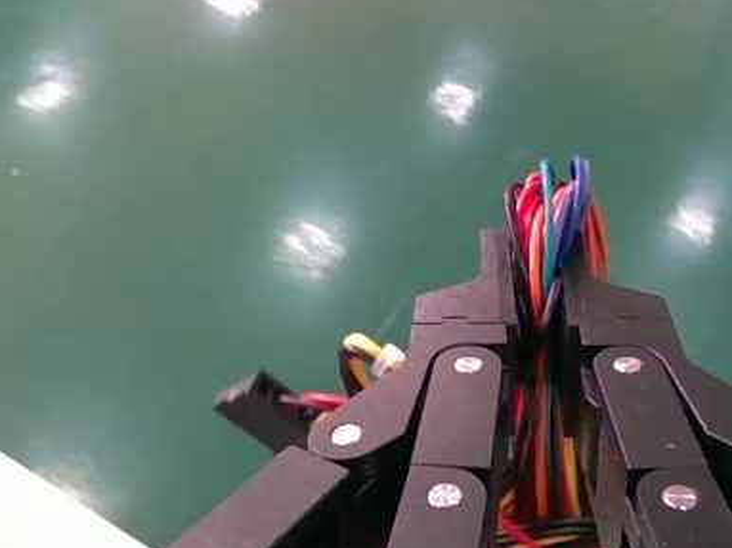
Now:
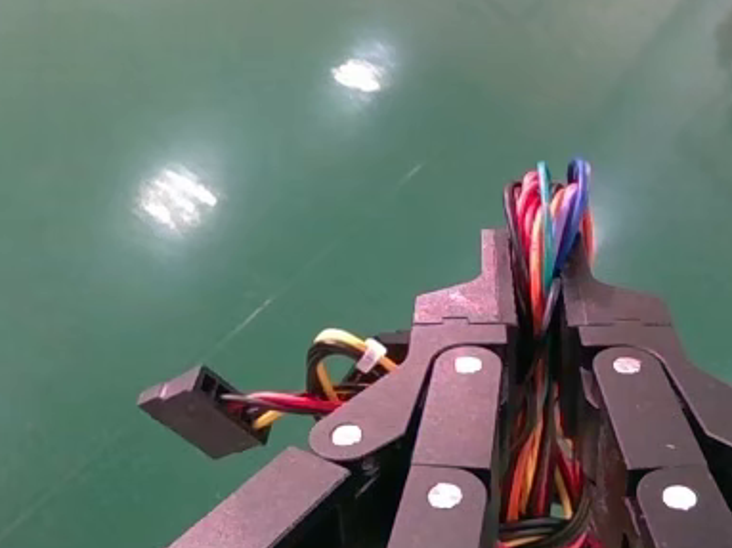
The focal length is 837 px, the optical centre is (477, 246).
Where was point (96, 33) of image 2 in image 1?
[208, 98]
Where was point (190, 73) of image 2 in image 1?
[296, 116]
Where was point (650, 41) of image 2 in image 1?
out of view
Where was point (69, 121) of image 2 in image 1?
[200, 180]
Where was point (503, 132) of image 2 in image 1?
[601, 108]
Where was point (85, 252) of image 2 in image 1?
[236, 293]
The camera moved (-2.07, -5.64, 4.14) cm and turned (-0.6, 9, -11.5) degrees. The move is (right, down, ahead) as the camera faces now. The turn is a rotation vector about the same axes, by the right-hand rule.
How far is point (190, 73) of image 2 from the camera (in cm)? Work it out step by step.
In image 1: (296, 116)
Lens distortion: small
Without the rotation = (296, 116) rotated by (0.6, -9, 11.5) degrees = (185, 52)
Disparity in y = 52 - 73 = -21 px
Pixels from centre = 52 - 246 = -194 px
Depth = (focal length * move down - pixels from centre * move ahead) / disparity = (837 * (-5.64) - (-194) * 4.14) / (-21) = (-4720.68 - (-803.16)) / (-21) = -3917.52 / (-21) = 186.5 cm
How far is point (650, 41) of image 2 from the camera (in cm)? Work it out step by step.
In image 1: out of view, so can't triangulate
Estimated depth ≈ 332.2 cm
